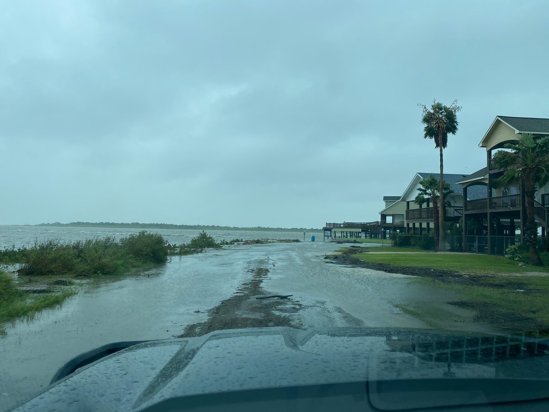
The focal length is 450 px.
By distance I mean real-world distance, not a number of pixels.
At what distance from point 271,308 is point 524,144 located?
17.8 m

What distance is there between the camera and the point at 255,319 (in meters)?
8.67

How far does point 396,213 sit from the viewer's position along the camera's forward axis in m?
65.0

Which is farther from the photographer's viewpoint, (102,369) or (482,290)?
(482,290)

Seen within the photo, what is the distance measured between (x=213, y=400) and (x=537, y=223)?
3237cm

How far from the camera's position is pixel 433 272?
18750 mm

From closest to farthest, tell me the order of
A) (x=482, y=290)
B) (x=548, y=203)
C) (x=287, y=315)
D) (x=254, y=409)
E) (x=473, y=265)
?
1. (x=254, y=409)
2. (x=287, y=315)
3. (x=482, y=290)
4. (x=473, y=265)
5. (x=548, y=203)

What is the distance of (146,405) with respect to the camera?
2.13m

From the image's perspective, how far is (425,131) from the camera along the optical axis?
125 ft

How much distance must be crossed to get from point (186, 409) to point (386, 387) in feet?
3.27

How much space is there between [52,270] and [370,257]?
18.6 meters

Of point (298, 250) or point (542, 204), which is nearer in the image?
point (542, 204)

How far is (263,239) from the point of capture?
79375 millimetres

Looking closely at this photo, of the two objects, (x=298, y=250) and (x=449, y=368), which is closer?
(x=449, y=368)

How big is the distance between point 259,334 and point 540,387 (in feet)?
6.41

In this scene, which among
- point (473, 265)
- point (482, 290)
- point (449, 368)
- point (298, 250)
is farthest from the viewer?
point (298, 250)

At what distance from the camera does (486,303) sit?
10664 millimetres

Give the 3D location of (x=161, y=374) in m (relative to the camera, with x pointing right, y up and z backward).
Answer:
(-0.67, -0.99, -2.65)

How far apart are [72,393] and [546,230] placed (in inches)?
1160

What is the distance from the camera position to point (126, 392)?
2.41m

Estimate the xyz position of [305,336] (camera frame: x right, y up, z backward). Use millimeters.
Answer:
(246, -1037, -3580)

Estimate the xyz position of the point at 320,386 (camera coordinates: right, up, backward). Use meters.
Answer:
(0.23, -0.90, -2.24)

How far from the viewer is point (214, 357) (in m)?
2.82
